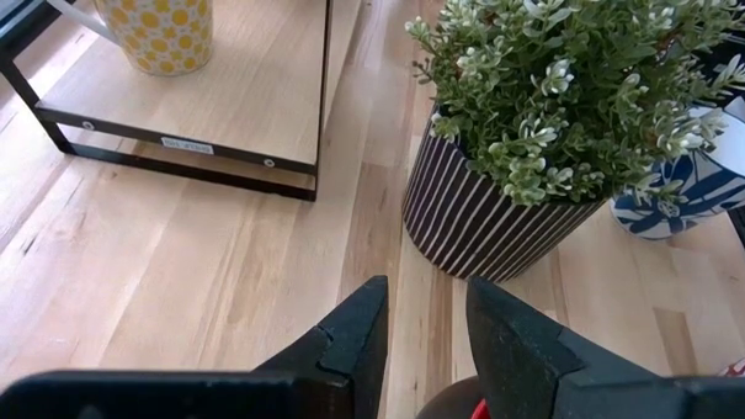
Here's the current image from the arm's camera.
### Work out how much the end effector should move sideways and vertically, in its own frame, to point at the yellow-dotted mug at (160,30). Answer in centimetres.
To center the yellow-dotted mug at (160,30) on the tool axis, the gripper moves 18.2 centimetres left and 9.1 centimetres up.

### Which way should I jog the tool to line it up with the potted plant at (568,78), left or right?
For the potted plant at (568,78), it's right.

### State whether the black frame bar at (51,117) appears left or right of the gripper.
Left for the black frame bar at (51,117).

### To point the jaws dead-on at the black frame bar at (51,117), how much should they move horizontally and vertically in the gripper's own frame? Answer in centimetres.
To line the gripper up with the black frame bar at (51,117) in its own frame, it should move 25.7 centimetres left and 3.1 centimetres up.

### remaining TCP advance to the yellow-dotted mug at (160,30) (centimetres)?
It's 21.9 centimetres.

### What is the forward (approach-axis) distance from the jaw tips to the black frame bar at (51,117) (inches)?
The black frame bar at (51,117) is 7.6 inches ahead.

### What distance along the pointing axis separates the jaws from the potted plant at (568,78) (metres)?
About 0.091 metres.

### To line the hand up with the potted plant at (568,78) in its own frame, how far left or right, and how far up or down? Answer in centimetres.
The alignment correction needed for the potted plant at (568,78) in gripper coordinates is 6.5 centimetres right and 5.7 centimetres up.

